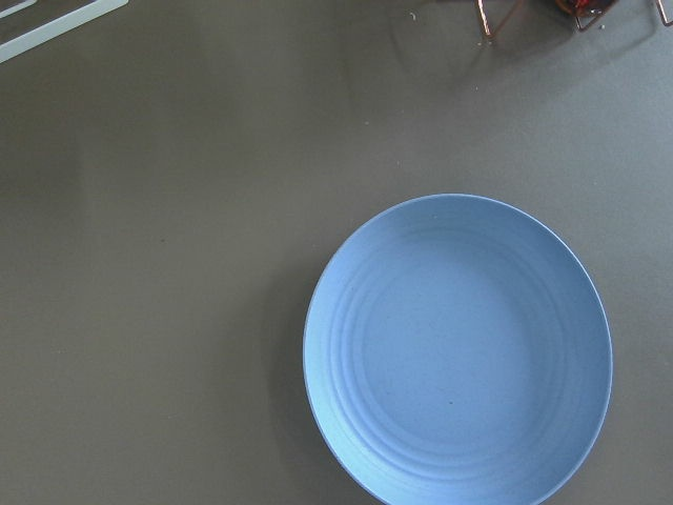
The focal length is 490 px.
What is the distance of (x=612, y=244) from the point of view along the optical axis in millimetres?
397

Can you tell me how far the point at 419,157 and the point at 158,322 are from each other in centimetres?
22.9

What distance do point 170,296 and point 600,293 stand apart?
32.9 cm

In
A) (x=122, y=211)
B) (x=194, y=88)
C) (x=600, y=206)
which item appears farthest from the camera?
(x=600, y=206)

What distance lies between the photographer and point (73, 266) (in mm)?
332

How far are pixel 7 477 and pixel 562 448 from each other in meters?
0.366

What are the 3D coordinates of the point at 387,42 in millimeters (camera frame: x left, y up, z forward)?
(-41, 172, 395)

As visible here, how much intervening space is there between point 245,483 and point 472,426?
16.3 cm

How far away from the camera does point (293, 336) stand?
1.141ft

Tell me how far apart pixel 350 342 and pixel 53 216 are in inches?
8.78

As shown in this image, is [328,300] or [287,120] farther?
[287,120]

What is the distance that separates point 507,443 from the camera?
0.348 m

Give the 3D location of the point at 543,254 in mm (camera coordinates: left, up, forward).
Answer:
(-153, 1, 362)

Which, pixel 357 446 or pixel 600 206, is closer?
pixel 357 446

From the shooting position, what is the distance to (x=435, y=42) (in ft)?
1.319

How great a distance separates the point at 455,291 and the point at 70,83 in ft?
1.047

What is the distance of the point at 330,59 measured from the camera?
1.265ft

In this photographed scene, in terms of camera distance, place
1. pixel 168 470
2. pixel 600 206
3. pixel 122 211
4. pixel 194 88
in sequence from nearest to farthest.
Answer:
pixel 168 470
pixel 122 211
pixel 194 88
pixel 600 206

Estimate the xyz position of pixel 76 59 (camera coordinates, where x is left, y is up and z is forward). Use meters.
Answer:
(0.190, 0.143, 0.355)

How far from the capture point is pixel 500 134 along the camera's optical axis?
398 mm

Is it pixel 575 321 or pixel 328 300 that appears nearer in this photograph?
pixel 328 300

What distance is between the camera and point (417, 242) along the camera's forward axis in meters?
0.363

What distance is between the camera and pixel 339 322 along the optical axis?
13.53 inches
